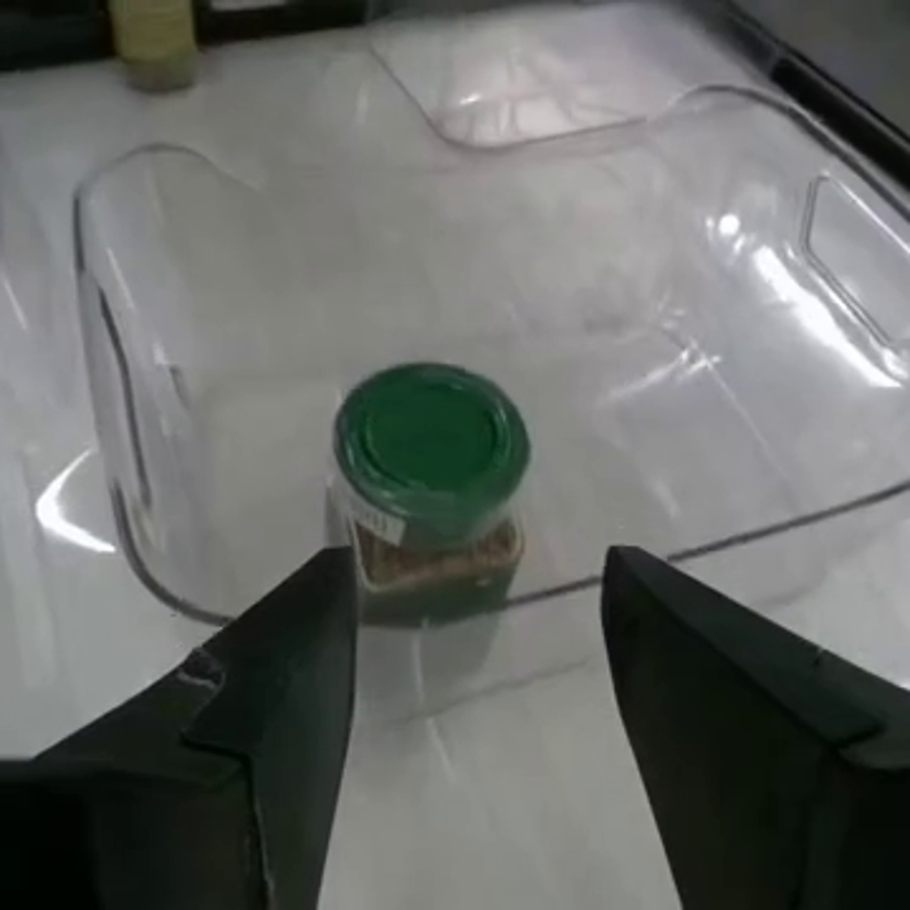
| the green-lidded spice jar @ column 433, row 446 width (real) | 4.3cm. |
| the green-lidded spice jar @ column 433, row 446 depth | 18.3cm. |
